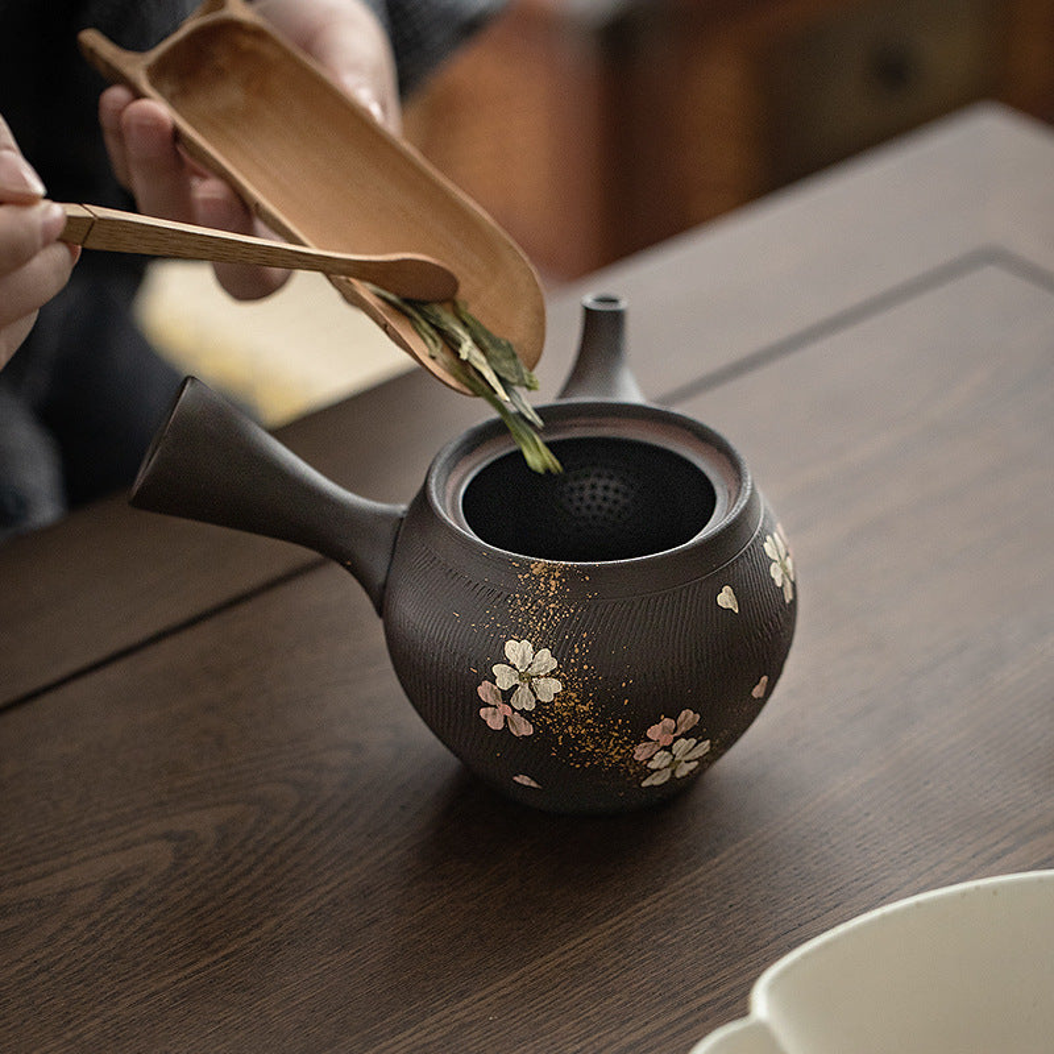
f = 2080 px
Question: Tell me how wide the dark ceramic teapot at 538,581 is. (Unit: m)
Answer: 0.15 m

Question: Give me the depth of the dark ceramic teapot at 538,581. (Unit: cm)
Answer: 47 cm

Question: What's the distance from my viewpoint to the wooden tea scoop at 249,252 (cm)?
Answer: 49 cm

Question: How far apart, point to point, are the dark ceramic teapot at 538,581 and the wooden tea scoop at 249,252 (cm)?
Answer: 10 cm

